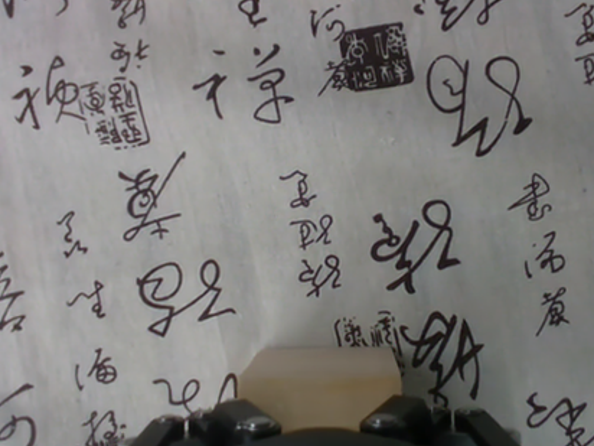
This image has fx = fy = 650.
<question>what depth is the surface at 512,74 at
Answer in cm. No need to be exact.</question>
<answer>29</answer>
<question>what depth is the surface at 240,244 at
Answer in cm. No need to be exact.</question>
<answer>30</answer>
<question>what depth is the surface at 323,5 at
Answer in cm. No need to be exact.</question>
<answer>30</answer>
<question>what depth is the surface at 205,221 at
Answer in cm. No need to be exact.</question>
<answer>30</answer>
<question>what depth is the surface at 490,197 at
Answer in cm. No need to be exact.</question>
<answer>29</answer>
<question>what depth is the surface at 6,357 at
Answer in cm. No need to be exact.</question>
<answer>31</answer>
